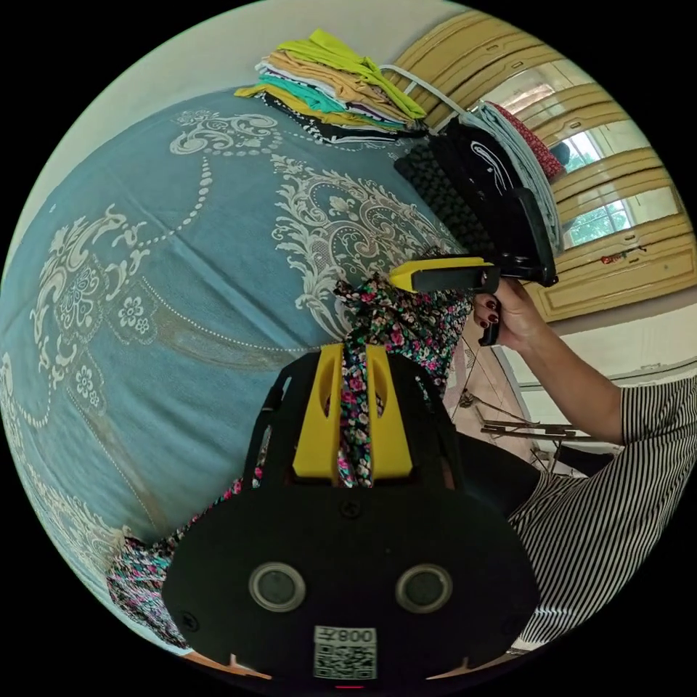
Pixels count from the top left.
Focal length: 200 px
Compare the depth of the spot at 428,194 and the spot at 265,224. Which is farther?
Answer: the spot at 428,194
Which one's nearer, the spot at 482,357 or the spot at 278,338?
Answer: the spot at 278,338
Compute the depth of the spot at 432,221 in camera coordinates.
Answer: 18.1 inches
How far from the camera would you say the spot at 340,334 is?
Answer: 11.9 inches
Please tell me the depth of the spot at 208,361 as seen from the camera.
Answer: 8.7 inches
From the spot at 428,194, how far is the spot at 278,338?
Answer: 22.0 inches
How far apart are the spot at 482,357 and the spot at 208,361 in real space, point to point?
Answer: 76.8 inches
